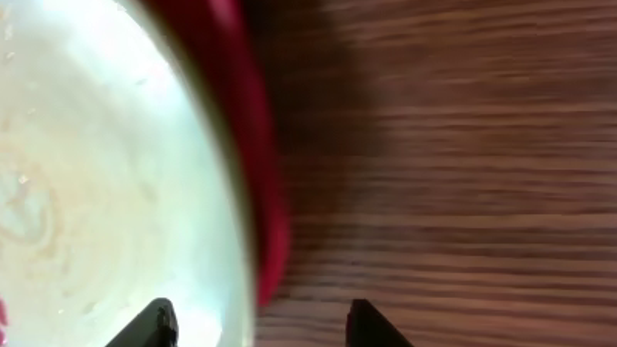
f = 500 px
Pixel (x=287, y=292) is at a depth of 149 mm.
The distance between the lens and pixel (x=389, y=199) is 125 mm.
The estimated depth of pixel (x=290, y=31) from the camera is 112 mm.
